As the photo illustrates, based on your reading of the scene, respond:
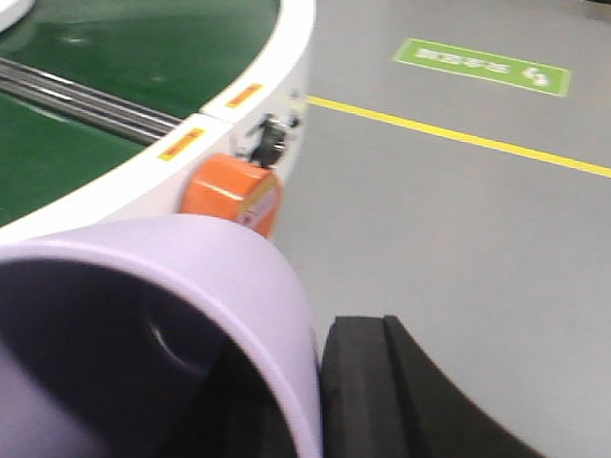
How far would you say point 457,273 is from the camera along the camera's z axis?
1.713m

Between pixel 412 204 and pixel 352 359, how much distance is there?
6.143 ft

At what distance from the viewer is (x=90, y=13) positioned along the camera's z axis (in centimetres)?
116.8

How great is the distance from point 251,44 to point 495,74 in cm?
184.8

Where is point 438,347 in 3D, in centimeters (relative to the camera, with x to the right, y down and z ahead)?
(34.1, 30.4, 152.7)

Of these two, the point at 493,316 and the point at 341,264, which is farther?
the point at 341,264

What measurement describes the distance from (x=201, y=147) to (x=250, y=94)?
14.2 cm

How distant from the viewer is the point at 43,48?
1049 mm

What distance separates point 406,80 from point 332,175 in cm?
79.6

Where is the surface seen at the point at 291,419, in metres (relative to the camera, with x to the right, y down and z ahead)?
(-0.002, 0.027, 0.085)

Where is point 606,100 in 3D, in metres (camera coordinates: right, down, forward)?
(1.270, -0.543, 2.472)

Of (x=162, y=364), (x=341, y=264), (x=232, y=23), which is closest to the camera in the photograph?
(x=162, y=364)

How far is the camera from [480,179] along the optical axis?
2.044 m

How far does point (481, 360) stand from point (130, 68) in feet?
3.543

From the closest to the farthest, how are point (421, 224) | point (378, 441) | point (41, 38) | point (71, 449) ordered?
point (378, 441), point (71, 449), point (41, 38), point (421, 224)

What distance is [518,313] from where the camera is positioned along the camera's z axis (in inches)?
63.45

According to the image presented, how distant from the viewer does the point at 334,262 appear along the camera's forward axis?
1.738 meters

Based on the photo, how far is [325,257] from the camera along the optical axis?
175.7cm

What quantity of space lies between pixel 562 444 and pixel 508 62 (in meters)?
1.908

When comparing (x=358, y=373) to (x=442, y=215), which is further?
(x=442, y=215)

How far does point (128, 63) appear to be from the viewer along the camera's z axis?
1.020m

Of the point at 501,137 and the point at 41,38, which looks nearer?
the point at 41,38

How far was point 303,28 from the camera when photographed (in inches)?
39.78
